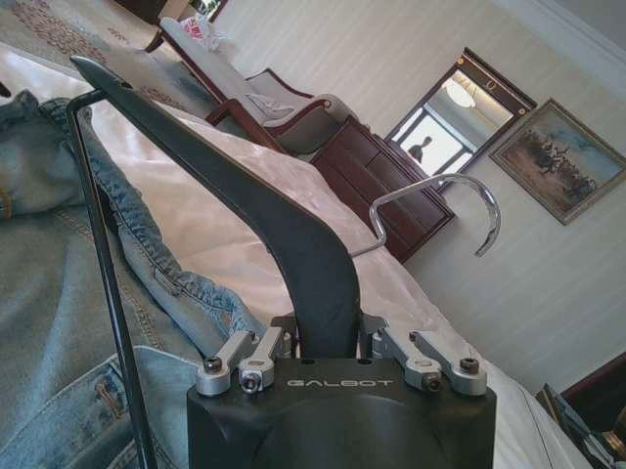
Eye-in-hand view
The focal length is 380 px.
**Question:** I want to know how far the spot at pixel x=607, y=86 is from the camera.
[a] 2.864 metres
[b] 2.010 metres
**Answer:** [a]

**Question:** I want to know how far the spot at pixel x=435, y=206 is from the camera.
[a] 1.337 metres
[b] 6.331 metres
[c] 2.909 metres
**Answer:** [c]

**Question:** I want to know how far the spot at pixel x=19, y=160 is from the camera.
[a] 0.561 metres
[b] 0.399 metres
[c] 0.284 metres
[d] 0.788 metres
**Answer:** [b]

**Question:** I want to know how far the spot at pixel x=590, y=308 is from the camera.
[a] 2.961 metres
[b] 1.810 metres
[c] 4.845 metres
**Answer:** [a]

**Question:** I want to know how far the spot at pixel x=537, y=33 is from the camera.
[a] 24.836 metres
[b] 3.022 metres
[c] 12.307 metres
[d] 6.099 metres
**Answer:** [b]

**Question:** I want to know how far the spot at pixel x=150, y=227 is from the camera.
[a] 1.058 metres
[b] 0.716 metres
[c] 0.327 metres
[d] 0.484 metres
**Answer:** [d]

